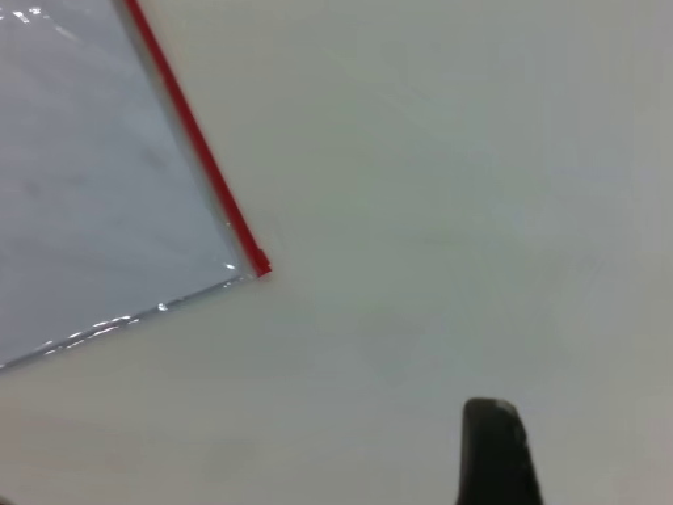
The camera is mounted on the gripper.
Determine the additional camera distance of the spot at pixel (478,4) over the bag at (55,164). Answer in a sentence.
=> The distance from the camera to the spot at pixel (478,4) exceeds that to the bag at (55,164) by 11.5 cm.
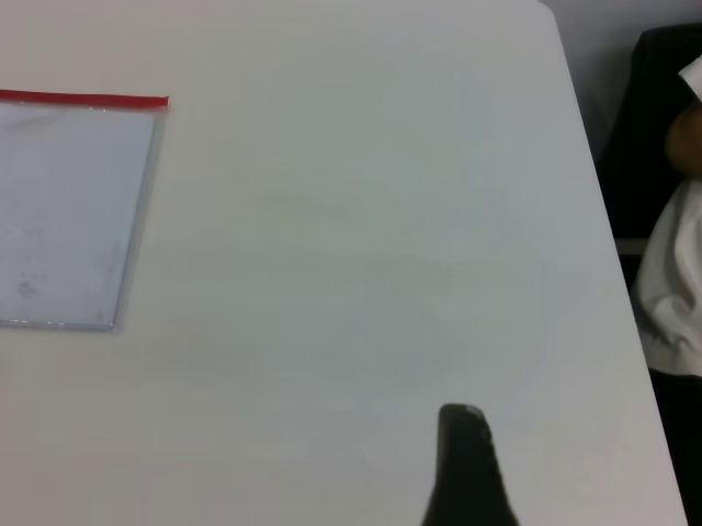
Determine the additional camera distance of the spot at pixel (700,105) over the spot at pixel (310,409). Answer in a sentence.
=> The distance from the camera to the spot at pixel (700,105) exceeds that to the spot at pixel (310,409) by 38.8 cm.
